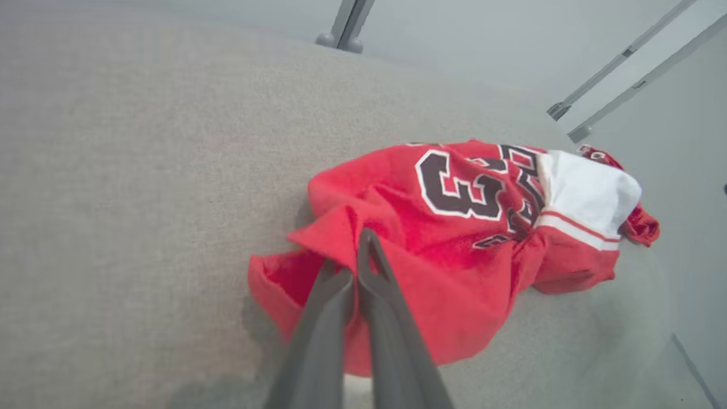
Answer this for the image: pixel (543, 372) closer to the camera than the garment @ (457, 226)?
Nope.

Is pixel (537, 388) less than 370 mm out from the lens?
Yep.

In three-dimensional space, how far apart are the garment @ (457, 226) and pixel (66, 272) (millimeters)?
210 mm.

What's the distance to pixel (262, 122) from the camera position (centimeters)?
23.5 cm.

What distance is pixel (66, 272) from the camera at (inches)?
5.2 in.

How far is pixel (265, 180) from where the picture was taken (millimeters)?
207 mm.

